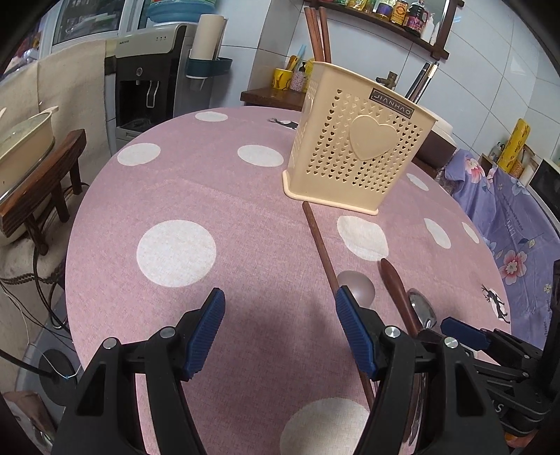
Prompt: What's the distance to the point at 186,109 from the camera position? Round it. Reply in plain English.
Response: The photo places the point at 186,109 at a depth of 63 cm.

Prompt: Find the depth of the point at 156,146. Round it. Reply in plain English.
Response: The distance from the camera to the point at 156,146 is 26 cm.

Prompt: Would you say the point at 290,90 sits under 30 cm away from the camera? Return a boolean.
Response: False

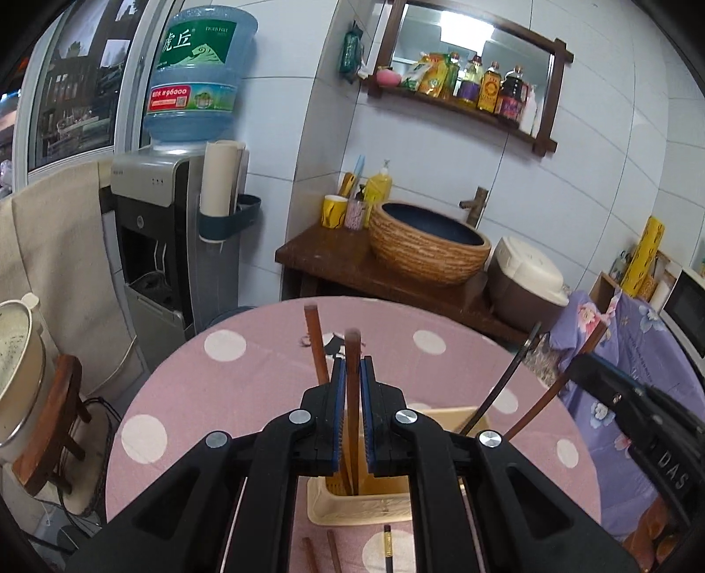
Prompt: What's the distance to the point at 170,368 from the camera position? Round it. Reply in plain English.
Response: The photo places the point at 170,368 at a depth of 32 cm.

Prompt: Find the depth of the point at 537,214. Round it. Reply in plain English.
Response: The distance from the camera to the point at 537,214 is 86 cm.

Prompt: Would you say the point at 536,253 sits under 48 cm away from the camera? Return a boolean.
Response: False

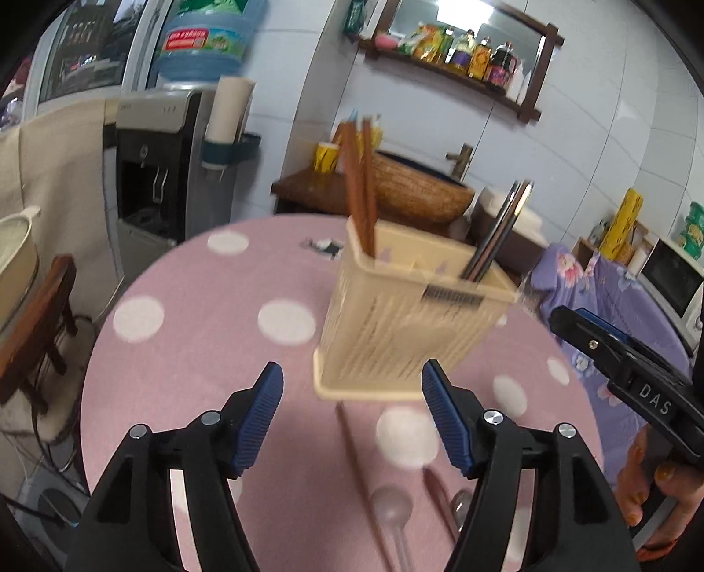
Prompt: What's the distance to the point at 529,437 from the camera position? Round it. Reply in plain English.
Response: The photo places the point at 529,437 at a depth of 6 cm.

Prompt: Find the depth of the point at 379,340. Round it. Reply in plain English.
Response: The distance from the camera to the point at 379,340 is 20 cm.

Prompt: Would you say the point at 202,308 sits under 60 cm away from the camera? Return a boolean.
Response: True

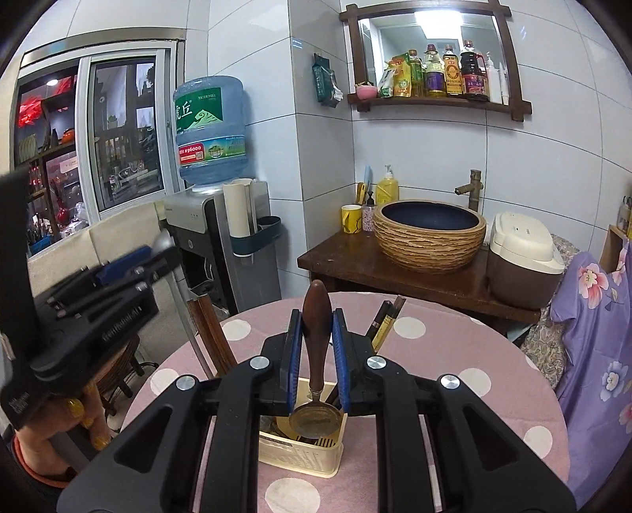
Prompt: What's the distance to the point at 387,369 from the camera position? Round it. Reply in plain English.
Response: The photo places the point at 387,369 at a depth of 7 cm.

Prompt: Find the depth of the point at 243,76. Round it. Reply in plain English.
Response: The distance from the camera to the point at 243,76 is 71 cm.

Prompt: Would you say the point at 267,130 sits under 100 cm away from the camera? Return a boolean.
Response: True

